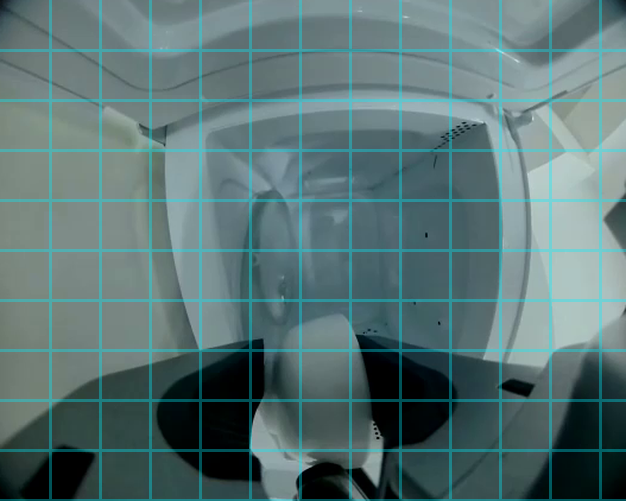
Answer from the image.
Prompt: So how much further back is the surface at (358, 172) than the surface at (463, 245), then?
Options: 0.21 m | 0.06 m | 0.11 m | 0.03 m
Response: 0.11 m

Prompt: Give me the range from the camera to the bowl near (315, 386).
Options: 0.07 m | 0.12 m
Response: 0.07 m

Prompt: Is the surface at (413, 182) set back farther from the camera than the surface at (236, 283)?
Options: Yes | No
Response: Yes

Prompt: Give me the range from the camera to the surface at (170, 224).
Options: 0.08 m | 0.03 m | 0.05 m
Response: 0.08 m

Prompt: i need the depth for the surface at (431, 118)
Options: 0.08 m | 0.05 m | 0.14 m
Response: 0.08 m

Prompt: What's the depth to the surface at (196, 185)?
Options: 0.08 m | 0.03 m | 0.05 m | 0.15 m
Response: 0.08 m

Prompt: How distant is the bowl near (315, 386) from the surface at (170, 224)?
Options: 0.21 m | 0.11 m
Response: 0.11 m

